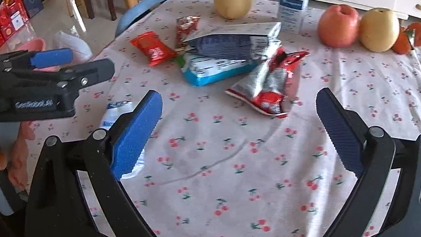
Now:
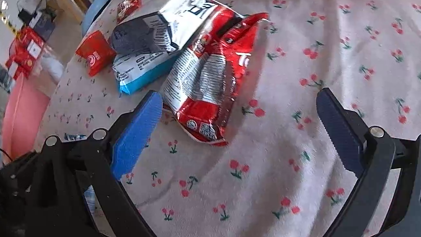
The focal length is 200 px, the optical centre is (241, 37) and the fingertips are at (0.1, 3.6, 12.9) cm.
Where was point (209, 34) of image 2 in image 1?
[273, 57]
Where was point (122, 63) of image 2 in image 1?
[202, 62]
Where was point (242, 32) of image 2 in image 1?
[294, 60]
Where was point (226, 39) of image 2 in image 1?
[287, 61]
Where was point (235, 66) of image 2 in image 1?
[288, 77]
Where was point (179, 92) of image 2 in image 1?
[257, 85]
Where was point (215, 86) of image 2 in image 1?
[280, 85]
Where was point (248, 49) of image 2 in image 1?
[292, 70]
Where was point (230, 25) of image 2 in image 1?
[284, 55]
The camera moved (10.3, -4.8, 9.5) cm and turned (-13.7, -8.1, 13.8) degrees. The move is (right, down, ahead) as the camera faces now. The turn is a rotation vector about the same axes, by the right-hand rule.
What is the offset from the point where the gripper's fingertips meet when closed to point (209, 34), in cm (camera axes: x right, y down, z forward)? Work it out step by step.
Match in image 1: (273, 57)
Lens distortion: small
Without the rotation = (273, 57) rotated by (13.7, 8.1, -13.8) degrees = (301, -3)
Parallax in x = 301 - 209 = 92 px
Pixels from centre = 301 - 241 = 60 px
Depth = (focal length · move right - pixels from centre · move ahead) / parallax = (200 · 10.3 - 60 · 9.5) / 92 = (2060 - 570) / 92 = 1490 / 92 = 16.2 cm
Right of the camera = (x - centre x) · depth / focal length = (209 - 241) · 16.2 / 200 = -2.6 cm
Down from the camera = (y - centre y) · depth / focal length = (34 - 37) · 16.2 / 200 = -0.2 cm
Offset = (right, down, depth) - fingertips = (-2.6, -0.2, 16.2) - (0.1, 3.6, 12.9) = (-2.7, -3.8, 3.3) cm
Would closing now pinch that exact spot? no
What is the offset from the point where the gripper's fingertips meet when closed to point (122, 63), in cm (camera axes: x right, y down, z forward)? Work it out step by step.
Match in image 1: (202, 62)
Lens distortion: too large to triangulate
Estimated depth ≈ 16.8 cm
Right of the camera ≈ -11.5 cm
Down from the camera ≈ 2.6 cm
Offset = (right, down, depth) - fingertips = (-11.5, 2.6, 16.8) - (0.1, 3.6, 12.9) = (-11.6, -1.0, 3.9) cm
Would closing now pinch that exact spot? no
